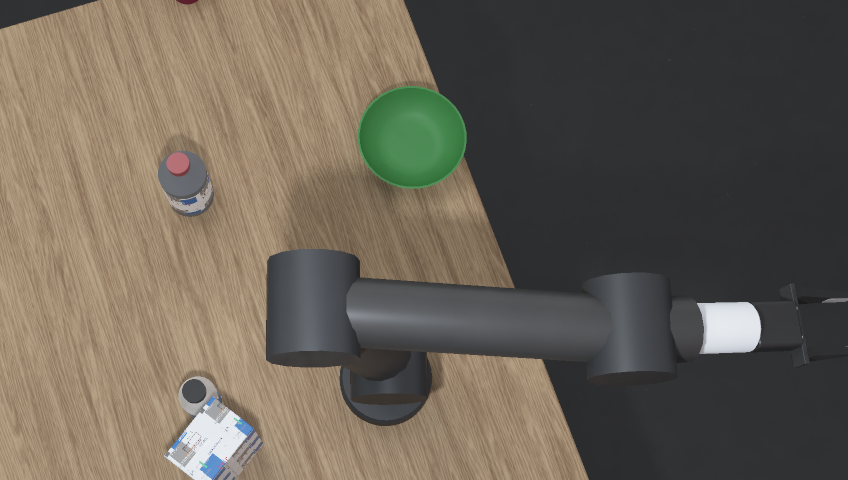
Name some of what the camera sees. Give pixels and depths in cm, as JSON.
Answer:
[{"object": "bottle", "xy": [197, 394], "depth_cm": 161.0}]

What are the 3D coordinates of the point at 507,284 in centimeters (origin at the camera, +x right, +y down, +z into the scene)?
(12.0, 6.4, 180.6)

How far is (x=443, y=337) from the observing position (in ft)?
4.251

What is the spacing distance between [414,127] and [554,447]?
0.509 metres

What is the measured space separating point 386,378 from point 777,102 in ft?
5.514

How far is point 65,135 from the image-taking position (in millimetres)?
1832

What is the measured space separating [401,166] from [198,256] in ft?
1.056

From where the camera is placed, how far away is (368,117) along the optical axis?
183.2cm

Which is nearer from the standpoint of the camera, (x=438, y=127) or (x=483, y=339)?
(x=483, y=339)

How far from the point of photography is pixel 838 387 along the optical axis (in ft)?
8.896

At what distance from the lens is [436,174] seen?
182.6 cm

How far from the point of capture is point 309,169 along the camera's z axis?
1838 mm

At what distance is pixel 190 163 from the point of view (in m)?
1.702

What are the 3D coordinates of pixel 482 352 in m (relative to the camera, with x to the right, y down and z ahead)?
(0.061, 0.118, 1.317)

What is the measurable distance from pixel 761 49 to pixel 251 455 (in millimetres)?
1755

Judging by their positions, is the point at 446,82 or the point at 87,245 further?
the point at 446,82

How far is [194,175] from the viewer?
1.706 m

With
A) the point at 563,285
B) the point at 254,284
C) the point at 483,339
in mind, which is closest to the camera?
the point at 483,339
